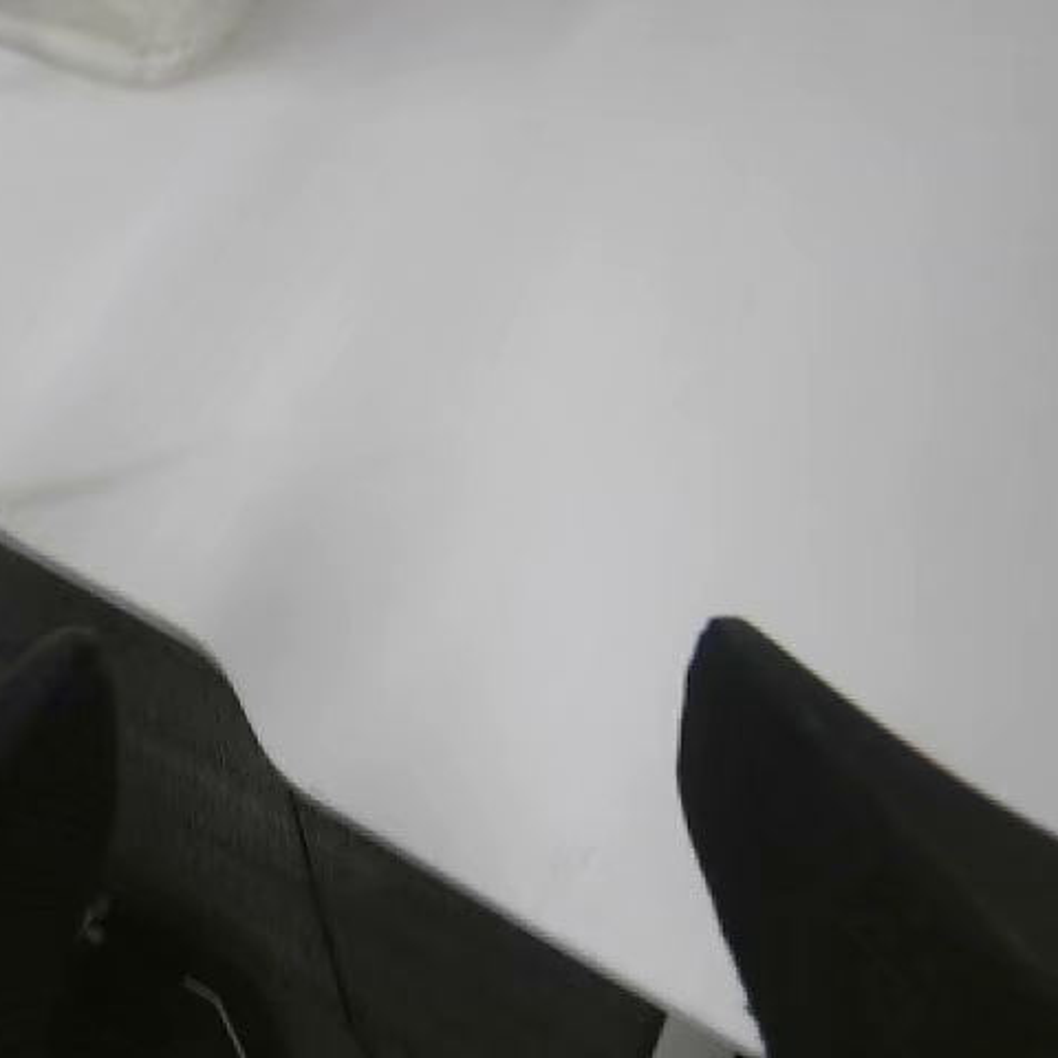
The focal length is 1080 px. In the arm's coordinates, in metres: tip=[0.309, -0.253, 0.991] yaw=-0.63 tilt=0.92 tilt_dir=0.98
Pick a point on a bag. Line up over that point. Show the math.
Bag: pixel (122, 34)
Where the gripper would land: (443, 1021)
Offset right in the picture ≈ -0.116 m
Offset up in the picture ≈ 0.340 m
Picture right, in the arm's axes = (cos(yaw), sin(yaw)) = (cos(-0.63), sin(-0.63)) = (0.808, -0.589)
Picture up, in the arm's axes = (-sin(yaw), cos(yaw)) = (0.589, 0.808)
Move = offset right · picture right + offset up · picture up = -0.116 · (0.808, -0.589) + 0.340 · (0.589, 0.808) = (0.107, 0.343) m
New position = tip + move = (0.309, -0.253) + (0.107, 0.343) = (0.416, 0.090) m
Length of the move = √(0.107² + 0.343²) = 0.359 m
Already lined up (within 0.02 m)? 0.359 ≥ 0.02, so no
